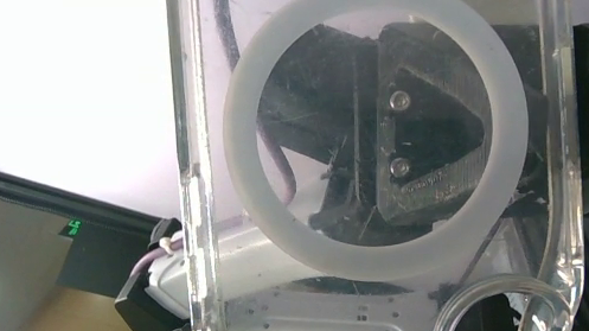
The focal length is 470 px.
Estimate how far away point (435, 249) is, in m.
0.084
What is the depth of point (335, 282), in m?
0.085
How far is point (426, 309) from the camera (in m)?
0.087
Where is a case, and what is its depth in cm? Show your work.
Pixel: (372, 51)
Edge pixels: (183, 191), (579, 180)
Apparent span = sqrt((579 - 183)^2 + (191 - 180)^2) = 396 px
Physical span: about 7.3 cm
Distance from the camera = focal length * physical span / apparent span = 470 * 7.3 / 396 = 8.7 cm
